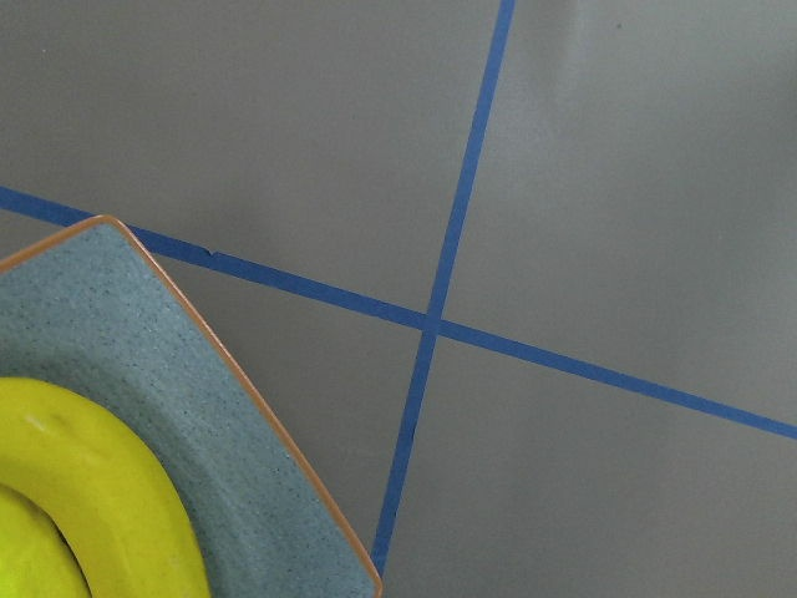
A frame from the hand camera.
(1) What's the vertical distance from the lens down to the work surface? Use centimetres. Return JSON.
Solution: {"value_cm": 32.0}
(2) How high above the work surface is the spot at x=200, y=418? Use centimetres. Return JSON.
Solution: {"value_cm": 4.8}
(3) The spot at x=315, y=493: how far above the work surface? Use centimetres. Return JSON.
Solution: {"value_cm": 5.8}
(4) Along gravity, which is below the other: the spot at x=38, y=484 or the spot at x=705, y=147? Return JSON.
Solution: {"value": "spot at x=705, y=147"}
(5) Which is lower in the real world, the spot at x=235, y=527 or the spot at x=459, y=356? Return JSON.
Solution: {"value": "spot at x=459, y=356"}
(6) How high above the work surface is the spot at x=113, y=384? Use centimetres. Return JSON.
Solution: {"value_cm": 4.4}
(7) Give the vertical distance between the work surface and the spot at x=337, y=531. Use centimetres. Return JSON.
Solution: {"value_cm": 6.0}
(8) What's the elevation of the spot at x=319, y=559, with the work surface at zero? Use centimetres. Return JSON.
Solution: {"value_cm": 5.7}
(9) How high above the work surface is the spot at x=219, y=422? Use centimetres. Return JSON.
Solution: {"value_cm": 5.1}
